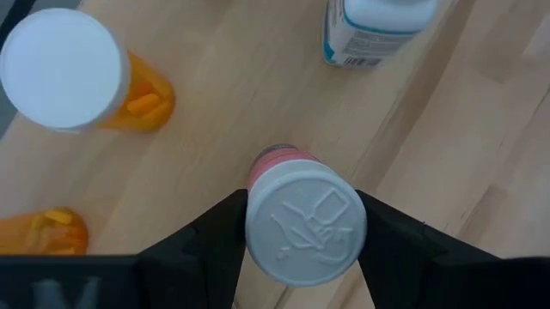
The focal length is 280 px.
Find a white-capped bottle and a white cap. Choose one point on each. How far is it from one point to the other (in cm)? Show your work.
White-capped bottle: pixel (371, 26), depth ≈ 10.9 cm
White cap: pixel (64, 57), depth ≈ 10.0 cm
Gap across the image ≈ 11.6 cm
Depth gap = 10.9 − 10.0 = 0.9 cm
Straight-line distance = √(gap across the image² + depth gap²) = √(11.6² + 0.9²) = 11.6 cm
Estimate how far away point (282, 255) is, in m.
0.085
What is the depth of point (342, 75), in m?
0.163
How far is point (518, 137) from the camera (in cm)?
31.3
